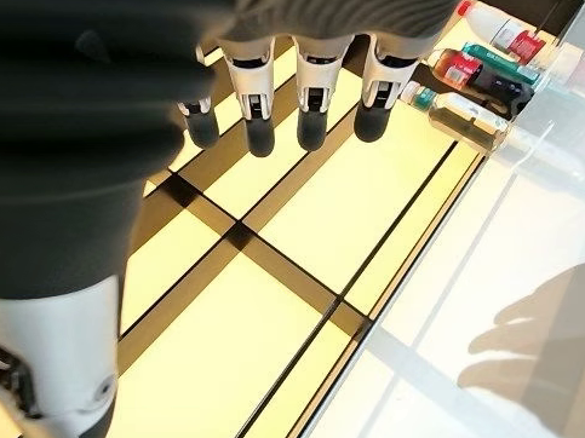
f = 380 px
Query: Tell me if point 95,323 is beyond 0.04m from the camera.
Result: Yes.
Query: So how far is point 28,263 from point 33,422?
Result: Approx. 0.031m.
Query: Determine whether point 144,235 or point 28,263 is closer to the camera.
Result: Point 28,263.
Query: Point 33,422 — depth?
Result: Approx. 0.061m.
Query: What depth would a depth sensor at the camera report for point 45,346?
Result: Approx. 0.058m.
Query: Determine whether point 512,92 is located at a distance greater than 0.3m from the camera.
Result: Yes.
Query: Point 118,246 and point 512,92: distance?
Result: Approx. 0.819m.
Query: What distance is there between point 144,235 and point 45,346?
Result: Approx. 0.658m.
